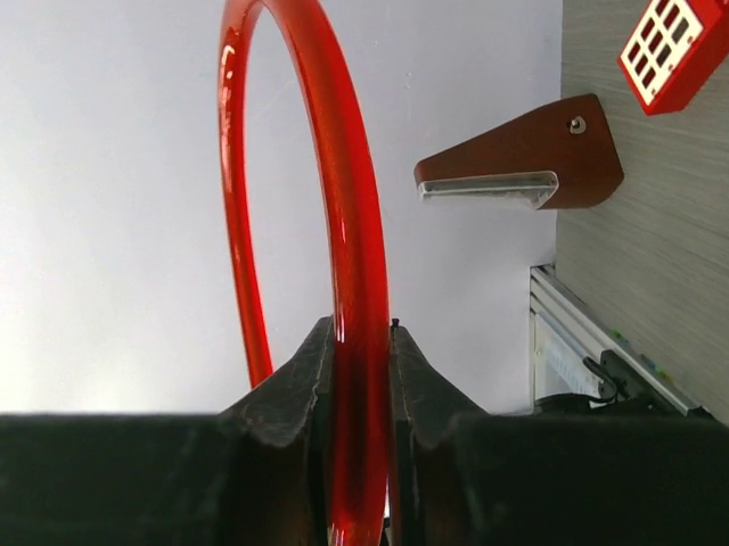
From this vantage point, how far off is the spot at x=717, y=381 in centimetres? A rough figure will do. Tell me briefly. I'd say 41 cm.
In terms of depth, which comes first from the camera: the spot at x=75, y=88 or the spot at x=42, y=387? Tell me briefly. Pretty sure it's the spot at x=75, y=88.
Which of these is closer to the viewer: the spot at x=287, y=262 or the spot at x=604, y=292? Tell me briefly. The spot at x=604, y=292 is closer.
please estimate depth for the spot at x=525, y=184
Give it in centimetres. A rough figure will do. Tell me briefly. Roughly 51 cm.
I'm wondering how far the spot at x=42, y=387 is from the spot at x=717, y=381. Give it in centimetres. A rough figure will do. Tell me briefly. That's roughly 86 cm.
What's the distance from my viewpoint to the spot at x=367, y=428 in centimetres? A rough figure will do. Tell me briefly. Maybe 11 cm.
